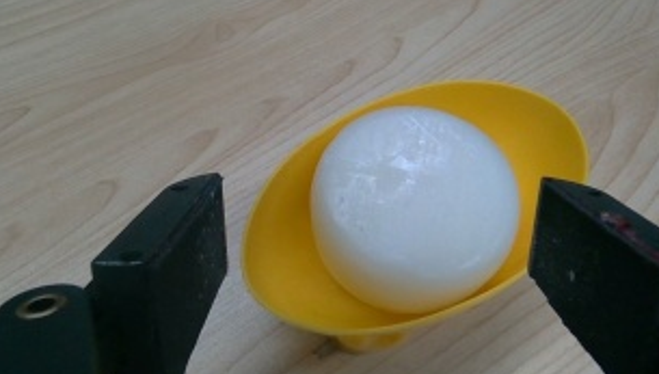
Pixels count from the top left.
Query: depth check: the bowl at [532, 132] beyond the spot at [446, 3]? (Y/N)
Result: N
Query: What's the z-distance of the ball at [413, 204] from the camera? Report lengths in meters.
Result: 0.136
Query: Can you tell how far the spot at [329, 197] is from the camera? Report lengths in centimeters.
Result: 14.0
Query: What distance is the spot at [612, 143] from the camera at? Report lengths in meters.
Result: 0.233
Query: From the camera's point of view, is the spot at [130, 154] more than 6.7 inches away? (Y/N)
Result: Y
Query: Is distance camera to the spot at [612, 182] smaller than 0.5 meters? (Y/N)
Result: Y
